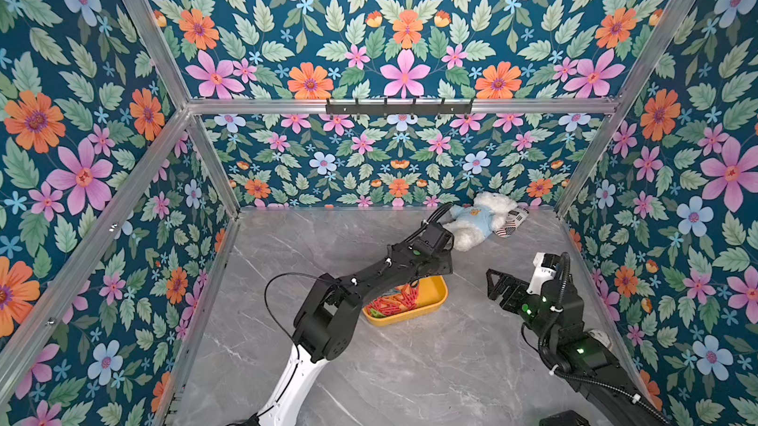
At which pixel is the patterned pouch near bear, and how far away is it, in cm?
(515, 216), 115.9 cm
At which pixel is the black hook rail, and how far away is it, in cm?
(335, 107), 93.4 cm
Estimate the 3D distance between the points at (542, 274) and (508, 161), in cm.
54.6
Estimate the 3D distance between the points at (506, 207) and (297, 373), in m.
0.824
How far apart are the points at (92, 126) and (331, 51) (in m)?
0.537
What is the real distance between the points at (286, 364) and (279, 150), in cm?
70.0
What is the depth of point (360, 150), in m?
1.083
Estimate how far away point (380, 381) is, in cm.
85.9
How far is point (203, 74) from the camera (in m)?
0.887
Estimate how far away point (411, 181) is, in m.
1.177
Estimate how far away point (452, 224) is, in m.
1.100
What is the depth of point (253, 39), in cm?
82.8
